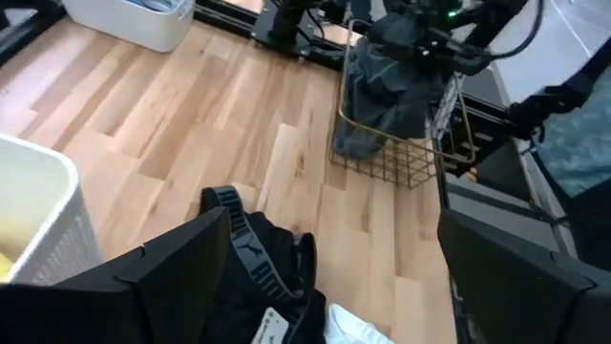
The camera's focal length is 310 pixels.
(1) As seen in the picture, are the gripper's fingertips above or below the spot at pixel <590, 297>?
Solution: The gripper's fingertips appear above the spot at pixel <590, 297> in the picture.
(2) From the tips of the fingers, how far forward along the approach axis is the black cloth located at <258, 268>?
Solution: The black cloth located at <258, 268> is 7.9 inches ahead.
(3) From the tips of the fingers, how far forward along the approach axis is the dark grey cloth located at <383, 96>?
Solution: The dark grey cloth located at <383, 96> is 15.1 inches ahead.
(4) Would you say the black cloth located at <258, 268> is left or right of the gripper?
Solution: Left for the black cloth located at <258, 268>.
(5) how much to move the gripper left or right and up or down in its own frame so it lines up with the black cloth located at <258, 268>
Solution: In the tool frame, pointing the fingers straight at the black cloth located at <258, 268> calls for a shift of 2.7 inches to the left and 6.6 inches down.
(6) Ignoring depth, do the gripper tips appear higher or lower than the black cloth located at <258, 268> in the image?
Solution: The gripper tips are higher in the image.
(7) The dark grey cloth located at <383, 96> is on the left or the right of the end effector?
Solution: Right, no doubt.
